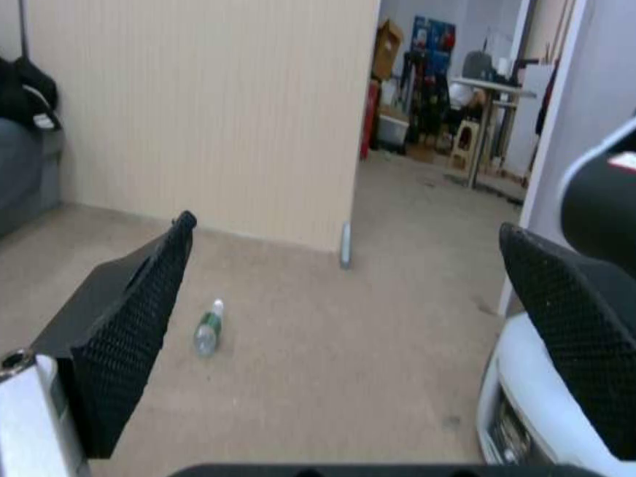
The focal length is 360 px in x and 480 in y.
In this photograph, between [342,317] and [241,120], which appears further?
[241,120]

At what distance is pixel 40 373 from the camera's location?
6.3cm

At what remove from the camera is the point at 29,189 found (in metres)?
1.26

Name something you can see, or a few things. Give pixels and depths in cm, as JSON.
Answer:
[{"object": "bottle", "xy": [208, 329], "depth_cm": 89.0}]

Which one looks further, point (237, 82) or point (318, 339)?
point (237, 82)

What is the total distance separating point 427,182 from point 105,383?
3299 mm

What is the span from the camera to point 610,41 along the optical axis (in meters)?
1.12

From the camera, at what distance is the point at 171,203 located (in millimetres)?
1502

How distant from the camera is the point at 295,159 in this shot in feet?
4.82

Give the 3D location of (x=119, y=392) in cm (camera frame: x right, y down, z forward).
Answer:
(-4.4, 2.5, 7.8)

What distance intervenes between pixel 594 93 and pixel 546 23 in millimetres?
4420

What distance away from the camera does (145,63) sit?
1.38 metres

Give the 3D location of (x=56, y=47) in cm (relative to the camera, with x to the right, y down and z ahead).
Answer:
(-99.7, -54.9, 135.8)

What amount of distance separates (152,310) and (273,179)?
141.5 cm

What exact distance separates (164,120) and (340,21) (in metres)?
0.75

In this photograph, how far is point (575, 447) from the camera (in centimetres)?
53.3

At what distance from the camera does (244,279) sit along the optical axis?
1.23 m

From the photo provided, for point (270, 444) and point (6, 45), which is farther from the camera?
point (6, 45)
